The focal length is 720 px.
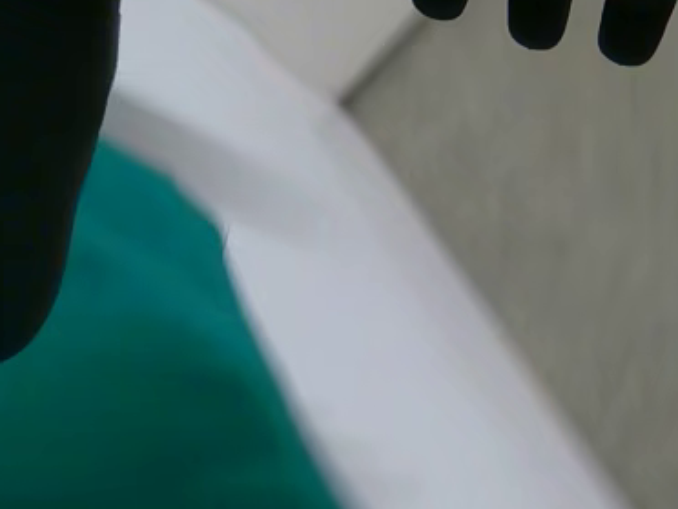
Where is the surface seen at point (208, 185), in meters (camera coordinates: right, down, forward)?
(-0.074, -0.039, 0.429)

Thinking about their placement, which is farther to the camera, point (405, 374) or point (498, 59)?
point (498, 59)

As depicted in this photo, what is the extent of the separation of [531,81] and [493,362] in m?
0.334

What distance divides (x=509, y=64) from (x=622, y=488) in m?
0.466

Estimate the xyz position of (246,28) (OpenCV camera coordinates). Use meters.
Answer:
(-0.097, -0.243, 0.804)

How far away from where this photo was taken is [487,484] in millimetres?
410

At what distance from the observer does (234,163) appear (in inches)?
19.13

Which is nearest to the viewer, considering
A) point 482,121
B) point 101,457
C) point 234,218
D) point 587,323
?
point 101,457

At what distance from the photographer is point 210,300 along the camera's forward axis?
331 millimetres

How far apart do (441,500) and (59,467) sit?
20.7 cm

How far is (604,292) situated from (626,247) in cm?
4.7

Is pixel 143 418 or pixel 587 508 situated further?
pixel 587 508

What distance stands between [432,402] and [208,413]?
0.206m

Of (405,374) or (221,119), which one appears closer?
(405,374)

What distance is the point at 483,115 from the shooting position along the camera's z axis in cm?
80.3

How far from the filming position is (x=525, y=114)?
768mm

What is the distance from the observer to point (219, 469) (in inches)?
9.84

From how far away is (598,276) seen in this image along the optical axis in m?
0.662

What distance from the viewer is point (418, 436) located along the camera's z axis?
386mm

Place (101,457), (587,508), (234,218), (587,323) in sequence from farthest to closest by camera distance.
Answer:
(587,323) → (587,508) → (234,218) → (101,457)

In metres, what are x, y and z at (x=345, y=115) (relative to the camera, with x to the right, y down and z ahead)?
(0.010, -0.172, 0.916)

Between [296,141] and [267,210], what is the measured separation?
18.8 cm

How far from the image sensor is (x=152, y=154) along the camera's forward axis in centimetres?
40.1
